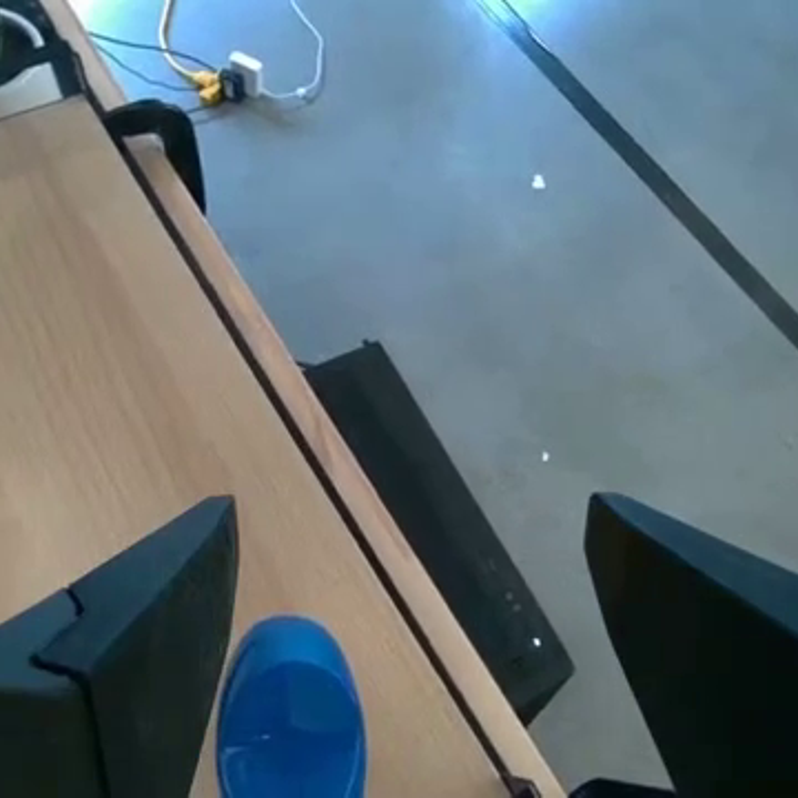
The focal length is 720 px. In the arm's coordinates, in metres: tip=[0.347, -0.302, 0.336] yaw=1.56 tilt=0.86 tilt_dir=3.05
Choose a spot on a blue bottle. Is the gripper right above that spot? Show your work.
Blue bottle: pixel (293, 703)
Where the gripper would land: (354, 646)
Error right in the image ~ -0.017 m
Error up in the image ~ -0.016 m
Image right, in the arm's axes = (cos(yaw), sin(yaw)) = (cos(1.56), sin(1.56)) = (0.011, 1.000)
Image up, in the arm's axes = (-sin(yaw), cos(yaw)) = (-1.000, 0.011)
Move = error right * image right + error up * image up = -0.017 * (0.011, 1.000) + (-0.016) * (-1.000, 0.011) = (0.016, -0.017) m
Goal = tip + move = (0.347, -0.302) + (0.016, -0.017) = (0.363, -0.319) m
Length of the move = sqrt(0.016**2 + (-0.017)**2) = 0.023 m
Lined up (within 0.02 m)? 0.023 >= 0.02, so no
